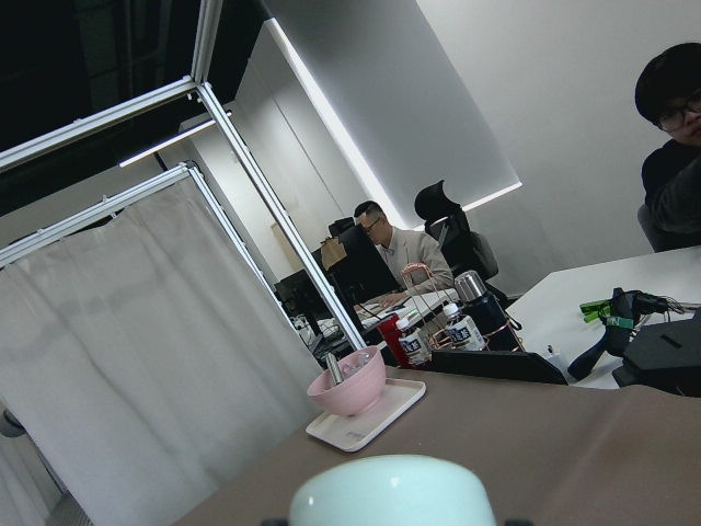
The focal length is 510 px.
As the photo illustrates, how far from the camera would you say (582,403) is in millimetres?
704

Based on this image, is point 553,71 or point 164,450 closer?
point 164,450

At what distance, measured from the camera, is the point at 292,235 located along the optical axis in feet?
4.521

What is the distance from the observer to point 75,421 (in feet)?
5.459

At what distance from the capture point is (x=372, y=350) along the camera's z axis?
1230 mm

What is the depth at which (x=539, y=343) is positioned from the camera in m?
1.231

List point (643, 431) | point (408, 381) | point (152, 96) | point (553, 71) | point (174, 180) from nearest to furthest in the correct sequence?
1. point (643, 431)
2. point (408, 381)
3. point (152, 96)
4. point (174, 180)
5. point (553, 71)

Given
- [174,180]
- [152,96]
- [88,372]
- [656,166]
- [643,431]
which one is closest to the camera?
[643,431]

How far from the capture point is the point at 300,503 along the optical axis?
0.442 ft

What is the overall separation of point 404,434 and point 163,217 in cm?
132.7

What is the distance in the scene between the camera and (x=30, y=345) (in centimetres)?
166.0

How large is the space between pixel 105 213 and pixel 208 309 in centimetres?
50.3

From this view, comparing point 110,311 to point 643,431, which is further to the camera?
point 110,311

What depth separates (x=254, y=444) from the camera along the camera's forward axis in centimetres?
182.8

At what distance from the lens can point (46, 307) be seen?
66.71 inches

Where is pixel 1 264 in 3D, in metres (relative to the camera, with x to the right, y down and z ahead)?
(-1.162, 0.011, 1.674)

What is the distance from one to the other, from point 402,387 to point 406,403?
12.0 cm

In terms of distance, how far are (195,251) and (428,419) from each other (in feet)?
4.096

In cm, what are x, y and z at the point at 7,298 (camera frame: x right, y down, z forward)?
(-113.7, 12.3, 166.5)

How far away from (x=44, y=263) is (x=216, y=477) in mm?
941

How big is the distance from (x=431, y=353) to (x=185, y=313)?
0.999 m

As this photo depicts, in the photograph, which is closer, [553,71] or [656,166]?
[656,166]

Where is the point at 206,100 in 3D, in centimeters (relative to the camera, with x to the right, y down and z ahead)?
(-38.8, -43.0, 135.2)
